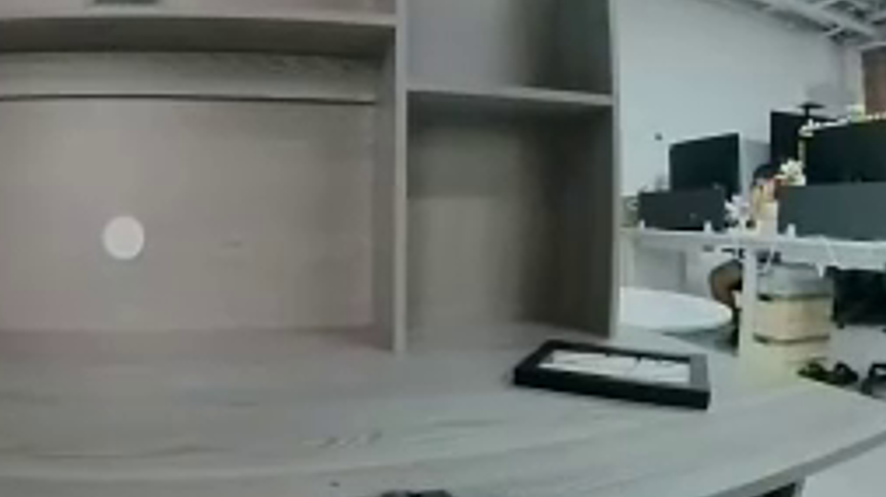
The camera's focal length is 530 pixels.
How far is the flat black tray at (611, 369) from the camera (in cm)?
43.5
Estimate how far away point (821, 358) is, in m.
2.403
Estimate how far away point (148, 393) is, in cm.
38.4
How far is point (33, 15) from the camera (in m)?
0.433
